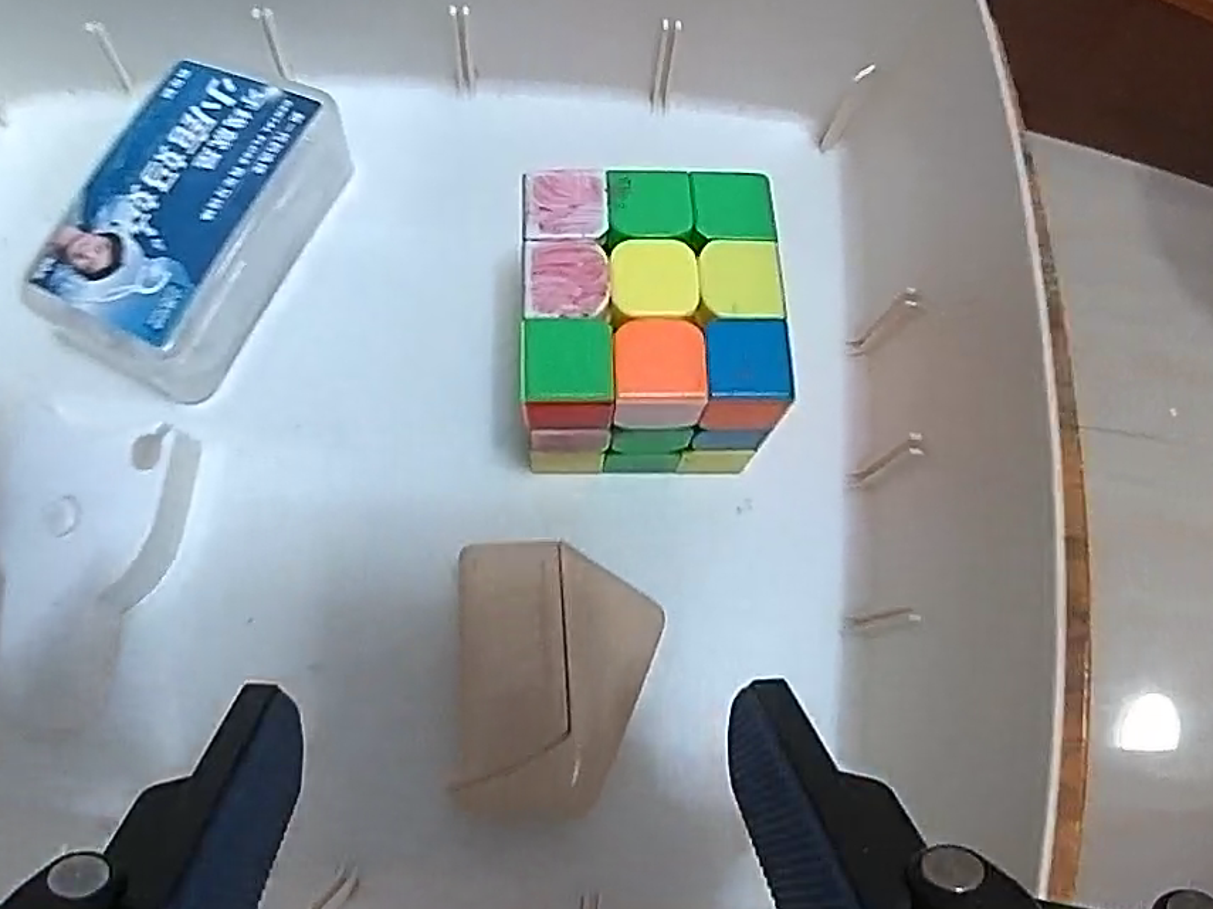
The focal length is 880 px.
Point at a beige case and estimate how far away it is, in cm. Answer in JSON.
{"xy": [556, 645], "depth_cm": 17.9}
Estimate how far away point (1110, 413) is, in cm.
86.8
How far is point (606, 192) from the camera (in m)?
0.174
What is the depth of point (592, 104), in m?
0.240
